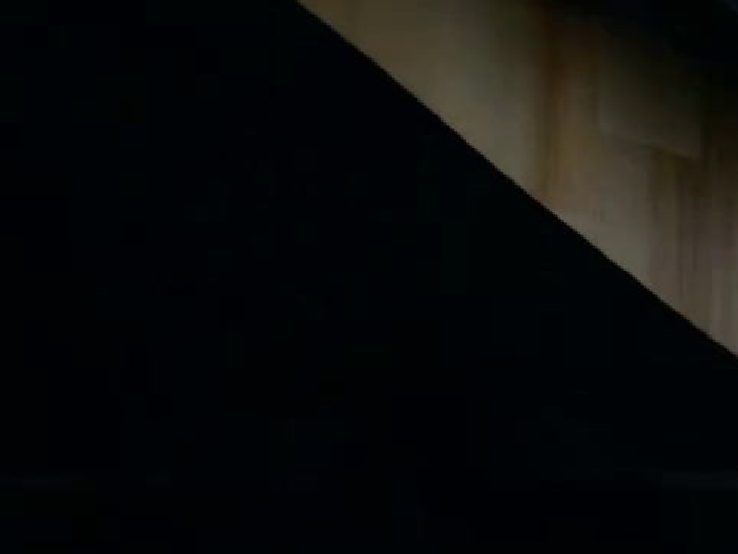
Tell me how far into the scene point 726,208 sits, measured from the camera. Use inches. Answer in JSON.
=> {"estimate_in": 6.3}
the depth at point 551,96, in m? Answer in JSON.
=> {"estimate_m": 0.138}
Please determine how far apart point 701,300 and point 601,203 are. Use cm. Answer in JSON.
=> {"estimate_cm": 4.5}
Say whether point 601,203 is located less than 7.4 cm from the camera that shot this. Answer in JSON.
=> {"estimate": false}
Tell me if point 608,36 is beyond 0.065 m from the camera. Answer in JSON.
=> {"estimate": true}
